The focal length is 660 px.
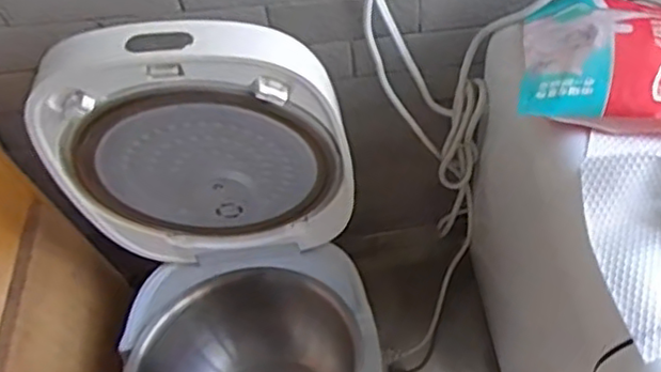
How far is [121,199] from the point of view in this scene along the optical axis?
686 millimetres

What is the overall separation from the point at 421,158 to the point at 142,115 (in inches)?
14.01

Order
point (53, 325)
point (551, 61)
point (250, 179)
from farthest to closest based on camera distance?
1. point (53, 325)
2. point (250, 179)
3. point (551, 61)

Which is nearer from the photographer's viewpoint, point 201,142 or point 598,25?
point 598,25

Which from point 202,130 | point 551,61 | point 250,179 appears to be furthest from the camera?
point 250,179

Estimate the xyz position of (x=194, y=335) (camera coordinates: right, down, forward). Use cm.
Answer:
(-14.5, 16.9, 78.6)

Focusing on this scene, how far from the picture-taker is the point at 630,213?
45.4 centimetres

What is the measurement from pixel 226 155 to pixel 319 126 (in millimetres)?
93

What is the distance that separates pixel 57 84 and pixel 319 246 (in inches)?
12.44

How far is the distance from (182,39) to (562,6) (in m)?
0.32

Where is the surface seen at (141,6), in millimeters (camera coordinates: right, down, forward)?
(-162, -159, 670)

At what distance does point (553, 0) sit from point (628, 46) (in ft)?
0.30

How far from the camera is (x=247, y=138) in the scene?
62.5 cm

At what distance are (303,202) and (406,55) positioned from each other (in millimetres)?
190

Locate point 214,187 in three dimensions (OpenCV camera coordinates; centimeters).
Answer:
(-10.5, 0.4, 68.5)

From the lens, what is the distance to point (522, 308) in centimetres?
84.4

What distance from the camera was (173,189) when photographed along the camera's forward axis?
0.68 meters

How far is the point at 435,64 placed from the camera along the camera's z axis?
2.403 feet

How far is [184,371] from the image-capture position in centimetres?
78.1

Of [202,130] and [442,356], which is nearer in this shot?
[202,130]

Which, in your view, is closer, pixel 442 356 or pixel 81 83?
pixel 81 83

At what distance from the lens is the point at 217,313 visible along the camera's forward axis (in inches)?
30.46

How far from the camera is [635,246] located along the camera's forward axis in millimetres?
440
